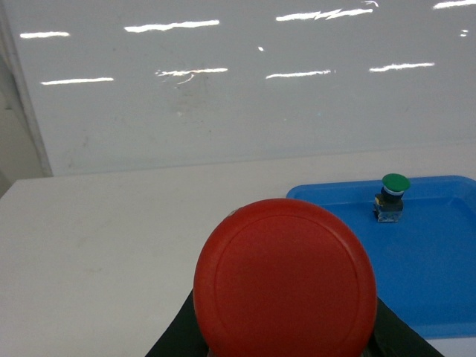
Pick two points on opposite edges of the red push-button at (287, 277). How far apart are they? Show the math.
Physical size ≈ 3.9 cm
Endpoints: (194, 277), (374, 277)
Size in the image = 374 - 194 = 180 px
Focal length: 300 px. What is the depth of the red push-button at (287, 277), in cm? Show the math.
Depth = focal length × physical size / size in the image = 300 × 3.9 / 180 = 6.5 cm
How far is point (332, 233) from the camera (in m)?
0.07
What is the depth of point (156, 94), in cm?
59.6
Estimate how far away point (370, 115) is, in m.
0.64
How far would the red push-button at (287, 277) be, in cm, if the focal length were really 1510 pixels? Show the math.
Depth = focal length × physical size / size in the image = 1510 × 3.9 / 180 = 32.7 cm
